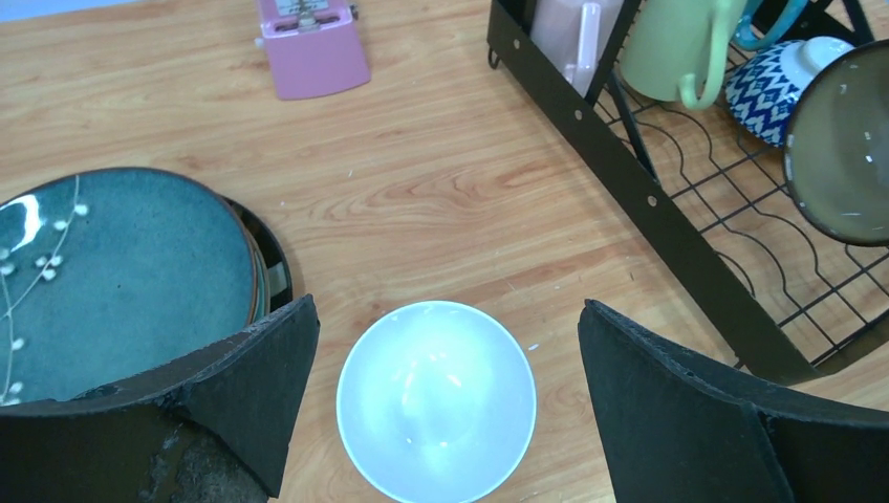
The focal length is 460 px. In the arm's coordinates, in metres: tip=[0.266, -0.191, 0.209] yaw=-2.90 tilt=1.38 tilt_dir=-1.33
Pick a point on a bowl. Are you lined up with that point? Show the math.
Bowl: pixel (436, 392)
Going straight down, the gripper lands at: (442, 405)
Error right in the image ≈ -0.004 m
Error up in the image ≈ 0.008 m
Image right, in the arm's axes = (cos(yaw), sin(yaw)) = (cos(-2.90), sin(-2.90)) = (-0.971, -0.239)
Image up, in the arm's axes = (-sin(yaw), cos(yaw)) = (0.239, -0.971)
Move = error right · image right + error up · image up = -0.004 · (-0.971, -0.239) + 0.008 · (0.239, -0.971) = (0.006, -0.007) m
New position = tip + move = (0.266, -0.191) + (0.006, -0.007) = (0.272, -0.198) m
Distance to move = √(0.006² + (-0.007)²) = 0.009 m
Lined up (within 0.02 m)? 0.009 < 0.02, so yes
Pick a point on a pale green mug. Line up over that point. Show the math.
Pale green mug: pixel (674, 55)
Going straight down, the gripper lands at: (442, 405)
Error right in the image ≈ 0.193 m
Error up in the image ≈ 0.281 m
Image right, in the arm's axes = (cos(yaw), sin(yaw)) = (cos(-2.90), sin(-2.90)) = (-0.971, -0.239)
Image up, in the arm's axes = (-sin(yaw), cos(yaw)) = (0.239, -0.971)
Move = error right · image right + error up · image up = 0.193 · (-0.971, -0.239) + 0.281 · (0.239, -0.971) = (-0.120, -0.319) m
New position = tip + move = (0.266, -0.191) + (-0.120, -0.319) = (0.146, -0.510) m
Distance to move = √((-0.120)² + (-0.319)²) = 0.341 m
Already lined up (within 0.02 m)? 0.341 ≥ 0.02, so no
